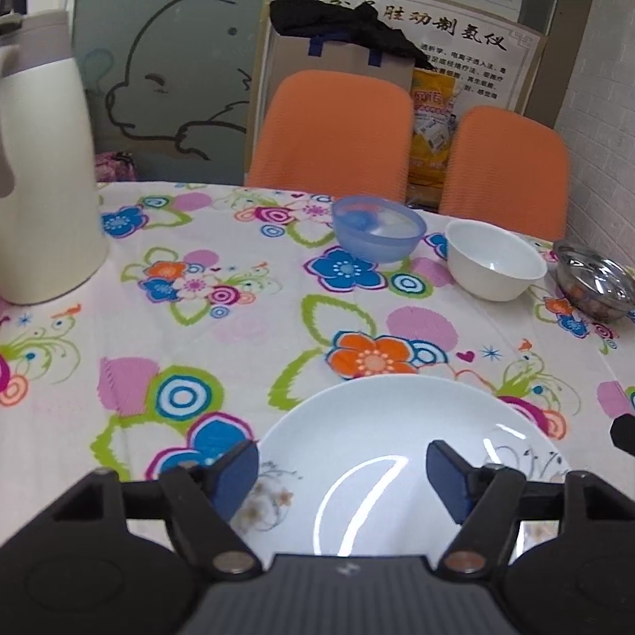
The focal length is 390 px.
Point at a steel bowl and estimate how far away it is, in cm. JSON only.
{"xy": [587, 268], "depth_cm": 44.5}
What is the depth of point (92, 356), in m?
0.247
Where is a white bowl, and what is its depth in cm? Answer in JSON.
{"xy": [490, 275], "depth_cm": 34.6}
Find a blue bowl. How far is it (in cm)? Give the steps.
Position in the image: (373, 237)
Edge pixels: (332, 219), (418, 241)
Apparent size = √((418 - 332)² + (241 - 219)²) = 89 px
Physical size ≈ 8.5 cm
Distance = focal length · physical size / apparent size = 390 · 8.5 / 89 = 37.2 cm
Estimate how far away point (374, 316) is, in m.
0.334
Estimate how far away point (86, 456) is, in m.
0.192
